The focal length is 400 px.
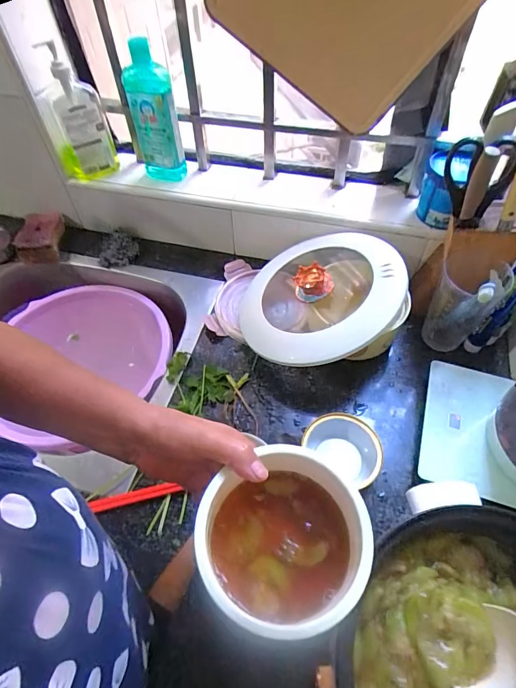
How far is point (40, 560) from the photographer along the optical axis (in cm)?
23.4

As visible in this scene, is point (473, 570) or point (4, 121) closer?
point (473, 570)

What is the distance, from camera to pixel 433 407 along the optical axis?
0.544 metres

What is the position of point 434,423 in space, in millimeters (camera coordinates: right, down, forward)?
(235, 105, 528)

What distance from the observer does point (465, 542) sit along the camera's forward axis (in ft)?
1.290

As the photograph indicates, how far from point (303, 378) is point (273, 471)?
0.263 metres

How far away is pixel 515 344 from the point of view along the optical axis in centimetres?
59.0

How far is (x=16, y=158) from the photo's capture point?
760 millimetres

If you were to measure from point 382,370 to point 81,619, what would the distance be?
488mm

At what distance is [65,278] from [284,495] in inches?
26.56

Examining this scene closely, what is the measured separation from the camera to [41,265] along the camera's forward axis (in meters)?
0.796

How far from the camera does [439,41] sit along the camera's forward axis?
1.655ft

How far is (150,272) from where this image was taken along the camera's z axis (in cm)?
75.8

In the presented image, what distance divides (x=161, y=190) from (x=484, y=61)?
560 millimetres

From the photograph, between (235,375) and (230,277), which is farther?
(230,277)

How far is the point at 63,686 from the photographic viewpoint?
0.769 ft

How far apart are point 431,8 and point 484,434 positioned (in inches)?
19.40

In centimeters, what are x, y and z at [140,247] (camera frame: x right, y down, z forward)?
(-23.1, -19.1, 78.1)

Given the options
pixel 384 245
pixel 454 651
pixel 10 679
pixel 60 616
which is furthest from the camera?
pixel 384 245

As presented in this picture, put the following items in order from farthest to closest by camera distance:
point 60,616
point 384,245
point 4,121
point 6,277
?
point 6,277 → point 4,121 → point 384,245 → point 60,616

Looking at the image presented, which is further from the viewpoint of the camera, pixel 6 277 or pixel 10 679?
pixel 6 277

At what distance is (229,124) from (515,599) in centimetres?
75.3

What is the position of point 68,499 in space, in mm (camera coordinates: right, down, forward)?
(-130, 107, 272)
